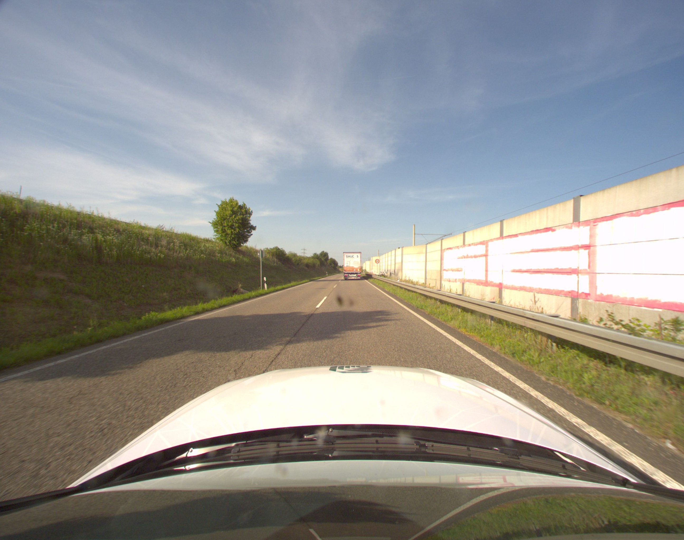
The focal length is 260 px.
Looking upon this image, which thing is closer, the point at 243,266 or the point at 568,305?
the point at 568,305

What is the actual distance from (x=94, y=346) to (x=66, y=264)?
24.4 feet

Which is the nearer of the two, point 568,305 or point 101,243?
point 568,305

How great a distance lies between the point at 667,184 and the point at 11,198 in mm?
24585

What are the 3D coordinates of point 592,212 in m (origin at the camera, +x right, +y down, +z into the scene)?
(9.27, -2.10, 9.65)

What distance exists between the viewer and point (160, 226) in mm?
19697

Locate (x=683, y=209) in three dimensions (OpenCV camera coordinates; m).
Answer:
(9.23, -1.60, 7.02)

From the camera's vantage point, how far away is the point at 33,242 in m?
9.63

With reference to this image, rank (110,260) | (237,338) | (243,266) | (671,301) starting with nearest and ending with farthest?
(237,338) < (671,301) < (110,260) < (243,266)

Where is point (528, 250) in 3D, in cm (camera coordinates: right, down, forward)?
(927, -90, 1304)

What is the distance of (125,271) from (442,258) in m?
23.6

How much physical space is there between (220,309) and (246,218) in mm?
21663

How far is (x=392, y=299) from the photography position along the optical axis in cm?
1264

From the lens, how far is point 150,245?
15.9 m

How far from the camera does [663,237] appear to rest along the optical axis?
294 inches

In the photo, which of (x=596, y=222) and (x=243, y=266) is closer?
(x=596, y=222)

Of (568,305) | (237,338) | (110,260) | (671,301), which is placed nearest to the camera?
(237,338)

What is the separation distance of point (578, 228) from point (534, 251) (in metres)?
2.57

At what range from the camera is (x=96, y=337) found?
17.9 ft

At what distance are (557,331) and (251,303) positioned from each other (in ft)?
37.0

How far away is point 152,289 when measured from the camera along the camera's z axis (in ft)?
38.3

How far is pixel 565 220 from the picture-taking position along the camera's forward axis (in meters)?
10.9

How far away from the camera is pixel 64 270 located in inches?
369
